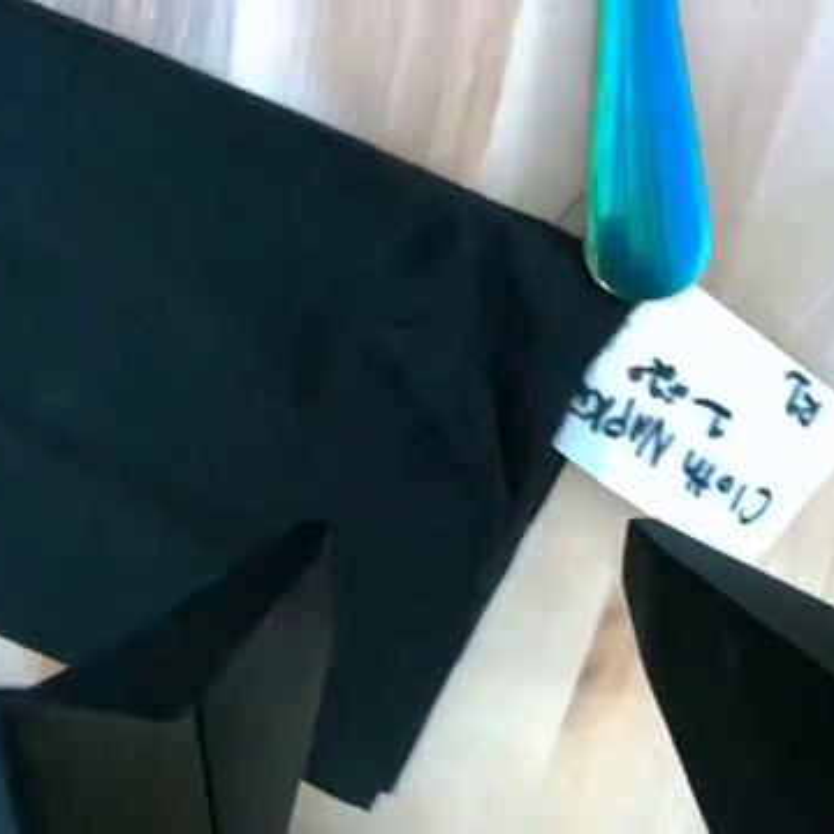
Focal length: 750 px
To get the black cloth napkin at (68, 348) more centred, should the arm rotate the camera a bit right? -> no
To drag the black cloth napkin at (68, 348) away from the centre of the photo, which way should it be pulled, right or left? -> left
